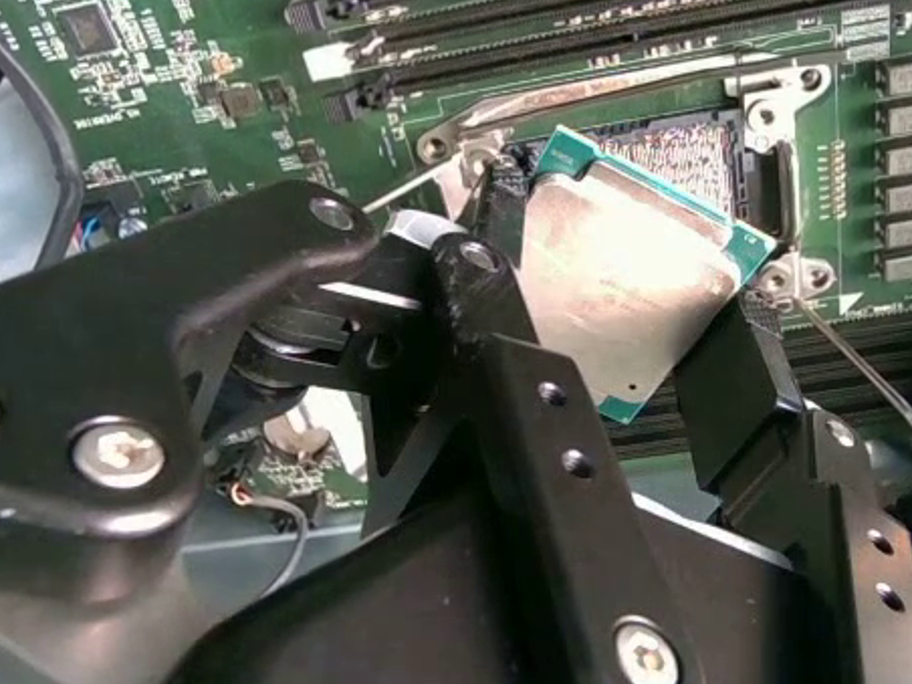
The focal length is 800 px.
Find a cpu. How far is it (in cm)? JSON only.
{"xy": [618, 265], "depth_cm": 14.3}
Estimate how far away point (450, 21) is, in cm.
18.3
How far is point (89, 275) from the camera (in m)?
0.078
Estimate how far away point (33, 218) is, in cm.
22.9
